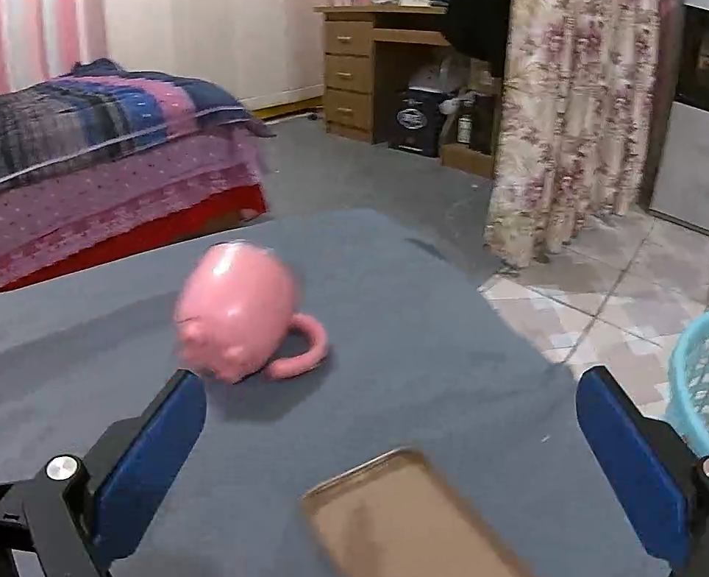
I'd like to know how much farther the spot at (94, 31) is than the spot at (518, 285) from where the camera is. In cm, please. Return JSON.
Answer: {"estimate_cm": 89}
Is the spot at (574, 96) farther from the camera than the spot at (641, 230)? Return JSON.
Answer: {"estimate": false}
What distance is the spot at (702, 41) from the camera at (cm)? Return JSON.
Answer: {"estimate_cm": 115}
